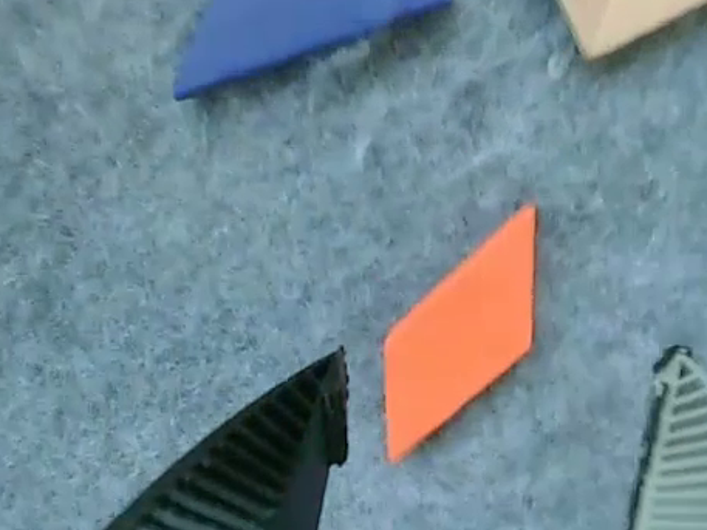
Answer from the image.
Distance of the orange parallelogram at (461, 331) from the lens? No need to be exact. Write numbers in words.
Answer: one hundred sixty-three millimetres
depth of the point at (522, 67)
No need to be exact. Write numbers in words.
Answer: one hundred fifty-three millimetres
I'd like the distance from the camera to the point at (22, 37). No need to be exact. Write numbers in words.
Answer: one hundred seventy-four millimetres
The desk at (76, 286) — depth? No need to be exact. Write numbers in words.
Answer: one hundred ninety millimetres
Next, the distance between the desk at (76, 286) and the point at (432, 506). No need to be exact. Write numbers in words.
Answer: one hundred twelve millimetres
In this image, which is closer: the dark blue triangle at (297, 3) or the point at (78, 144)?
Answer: the dark blue triangle at (297, 3)
